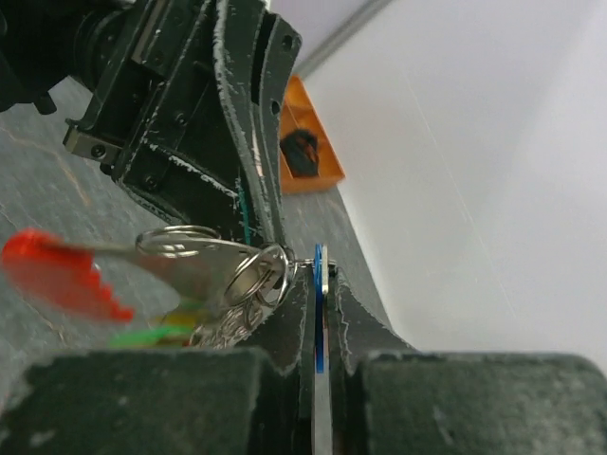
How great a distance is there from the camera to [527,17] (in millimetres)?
678

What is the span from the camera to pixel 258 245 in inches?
5.99

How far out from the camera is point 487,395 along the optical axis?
31 mm

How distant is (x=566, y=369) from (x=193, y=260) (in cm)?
11.5

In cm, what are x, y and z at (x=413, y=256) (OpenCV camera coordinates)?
(22.9, 6.0, 83.6)

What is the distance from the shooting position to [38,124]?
51.7 centimetres

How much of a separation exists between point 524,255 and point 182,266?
2.333 feet

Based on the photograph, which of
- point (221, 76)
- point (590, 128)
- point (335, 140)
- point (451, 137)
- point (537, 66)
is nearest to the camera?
point (221, 76)

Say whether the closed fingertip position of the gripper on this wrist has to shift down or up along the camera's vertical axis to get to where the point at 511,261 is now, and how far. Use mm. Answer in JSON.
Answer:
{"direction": "down", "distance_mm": 43}

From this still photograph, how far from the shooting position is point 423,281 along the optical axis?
2.709 feet

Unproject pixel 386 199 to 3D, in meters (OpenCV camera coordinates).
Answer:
(0.179, -0.060, 0.870)

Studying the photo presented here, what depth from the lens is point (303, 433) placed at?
60 mm

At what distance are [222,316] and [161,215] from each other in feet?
0.182

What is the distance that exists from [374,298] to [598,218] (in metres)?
0.426

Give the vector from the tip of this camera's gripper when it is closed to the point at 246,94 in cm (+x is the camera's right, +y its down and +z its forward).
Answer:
(-3.1, -7.1, 1.8)

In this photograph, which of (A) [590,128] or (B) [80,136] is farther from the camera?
(A) [590,128]

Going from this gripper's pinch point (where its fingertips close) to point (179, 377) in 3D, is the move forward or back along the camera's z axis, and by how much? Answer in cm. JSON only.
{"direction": "back", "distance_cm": 11.6}

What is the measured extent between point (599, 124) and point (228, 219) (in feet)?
2.286

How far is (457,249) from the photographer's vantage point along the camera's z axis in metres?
0.776

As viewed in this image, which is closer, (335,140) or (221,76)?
(221,76)

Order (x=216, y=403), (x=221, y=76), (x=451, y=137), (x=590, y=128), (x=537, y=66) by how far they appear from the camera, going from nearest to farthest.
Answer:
(x=216, y=403)
(x=221, y=76)
(x=590, y=128)
(x=537, y=66)
(x=451, y=137)

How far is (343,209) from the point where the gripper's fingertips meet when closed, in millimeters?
761

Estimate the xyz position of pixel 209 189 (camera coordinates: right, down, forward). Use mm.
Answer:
(-38, -15, 168)

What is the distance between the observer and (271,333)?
88 mm

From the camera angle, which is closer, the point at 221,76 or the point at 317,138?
the point at 221,76

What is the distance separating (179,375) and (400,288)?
0.863 m

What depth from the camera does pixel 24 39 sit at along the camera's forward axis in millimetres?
226
